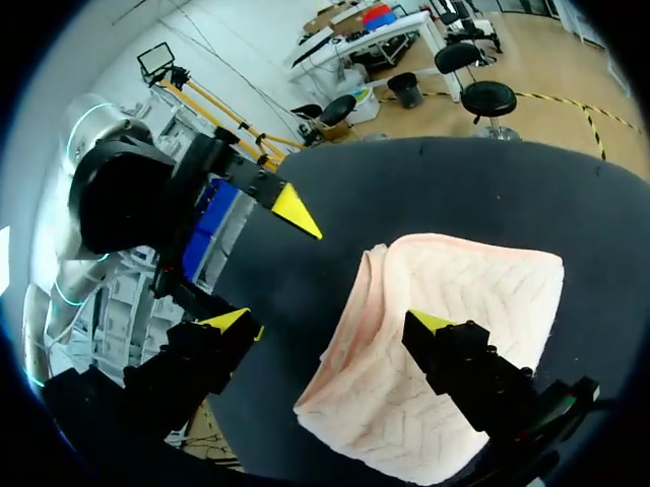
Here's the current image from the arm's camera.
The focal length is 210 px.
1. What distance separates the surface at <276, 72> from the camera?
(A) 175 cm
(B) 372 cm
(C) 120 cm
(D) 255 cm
A
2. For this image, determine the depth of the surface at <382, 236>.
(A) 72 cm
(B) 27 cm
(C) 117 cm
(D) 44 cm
B
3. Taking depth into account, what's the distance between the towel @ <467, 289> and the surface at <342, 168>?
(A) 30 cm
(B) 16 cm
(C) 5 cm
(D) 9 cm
A
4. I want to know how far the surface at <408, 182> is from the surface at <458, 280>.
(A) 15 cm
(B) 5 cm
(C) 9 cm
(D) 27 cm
A
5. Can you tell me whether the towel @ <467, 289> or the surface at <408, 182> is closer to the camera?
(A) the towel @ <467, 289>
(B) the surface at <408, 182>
A
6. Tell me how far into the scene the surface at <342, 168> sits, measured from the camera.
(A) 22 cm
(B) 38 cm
B
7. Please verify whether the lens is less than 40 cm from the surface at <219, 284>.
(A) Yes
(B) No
B
